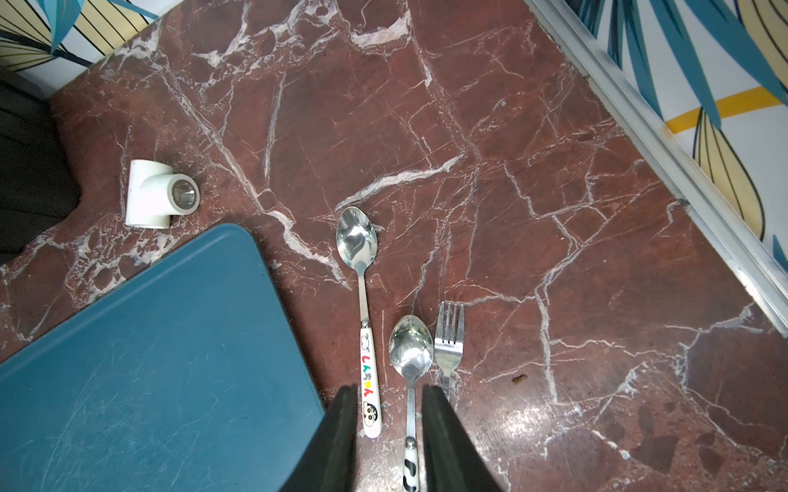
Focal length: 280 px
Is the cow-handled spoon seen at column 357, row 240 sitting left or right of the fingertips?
left

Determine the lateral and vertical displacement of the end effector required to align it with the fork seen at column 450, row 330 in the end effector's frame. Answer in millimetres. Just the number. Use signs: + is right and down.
51, 81

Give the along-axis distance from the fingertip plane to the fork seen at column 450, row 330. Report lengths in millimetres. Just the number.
119

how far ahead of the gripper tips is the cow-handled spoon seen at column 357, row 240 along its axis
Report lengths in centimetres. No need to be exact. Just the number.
16

